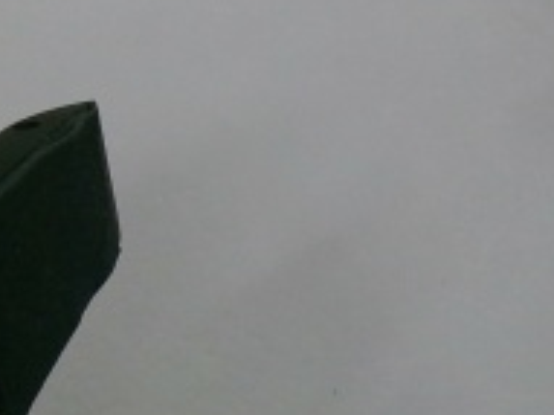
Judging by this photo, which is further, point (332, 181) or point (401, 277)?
point (332, 181)

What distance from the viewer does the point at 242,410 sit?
0.207 m

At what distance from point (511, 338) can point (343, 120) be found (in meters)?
0.116

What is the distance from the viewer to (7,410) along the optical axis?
0.250ft

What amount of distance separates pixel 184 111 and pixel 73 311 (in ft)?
0.643

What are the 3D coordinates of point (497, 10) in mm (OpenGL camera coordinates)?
(116, 104, -319)

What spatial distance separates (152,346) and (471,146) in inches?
6.11

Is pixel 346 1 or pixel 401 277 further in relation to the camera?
pixel 346 1

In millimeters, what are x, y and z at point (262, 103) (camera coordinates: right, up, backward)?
(-6, 46, -280)

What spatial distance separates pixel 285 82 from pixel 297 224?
76 mm

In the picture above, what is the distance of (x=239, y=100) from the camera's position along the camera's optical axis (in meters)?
0.281

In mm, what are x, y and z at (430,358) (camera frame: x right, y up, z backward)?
(54, -53, -217)

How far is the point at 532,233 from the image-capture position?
24.5 centimetres

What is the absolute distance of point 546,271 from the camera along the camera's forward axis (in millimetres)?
236

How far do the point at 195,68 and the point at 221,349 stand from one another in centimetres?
13.5

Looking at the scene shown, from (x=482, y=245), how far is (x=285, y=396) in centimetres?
9.7

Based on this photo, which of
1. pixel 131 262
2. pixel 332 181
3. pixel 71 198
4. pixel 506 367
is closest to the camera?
pixel 71 198

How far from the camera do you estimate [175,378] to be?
212 millimetres

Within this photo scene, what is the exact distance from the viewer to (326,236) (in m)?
0.243

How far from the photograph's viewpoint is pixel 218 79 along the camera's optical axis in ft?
0.944

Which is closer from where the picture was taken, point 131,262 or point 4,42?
point 131,262

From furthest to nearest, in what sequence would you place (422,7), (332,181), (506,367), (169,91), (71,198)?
(422,7) → (169,91) → (332,181) → (506,367) → (71,198)

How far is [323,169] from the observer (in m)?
0.261
